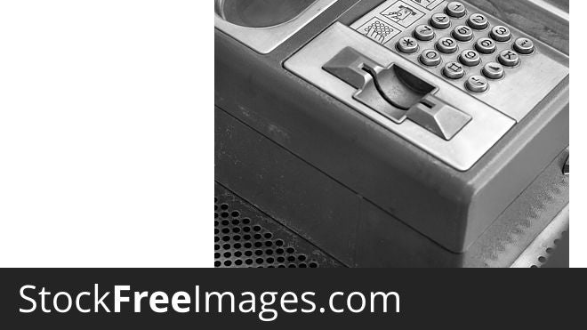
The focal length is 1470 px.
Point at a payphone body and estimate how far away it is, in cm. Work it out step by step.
Position in the image: (394, 86)
Edges: (215, 142), (567, 33)
Size in pixels = √((567 - 215)² + (142 - 33)²) = 368 px
True size ≈ 32.4 cm
Depth = focal length · true size / size in pixels = 1470 · 32.4 / 368 = 129.4 cm
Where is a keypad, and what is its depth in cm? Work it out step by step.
Position in the image: (454, 42)
Edges: (371, 12), (526, 68)
Size in pixels = √((526 - 371)² + (68 - 12)²) = 165 px
True size ≈ 14.9 cm
Depth = focal length · true size / size in pixels = 1470 · 14.9 / 165 = 132.7 cm
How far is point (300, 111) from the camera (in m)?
1.253
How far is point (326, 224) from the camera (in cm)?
129.8
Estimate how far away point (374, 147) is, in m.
1.219
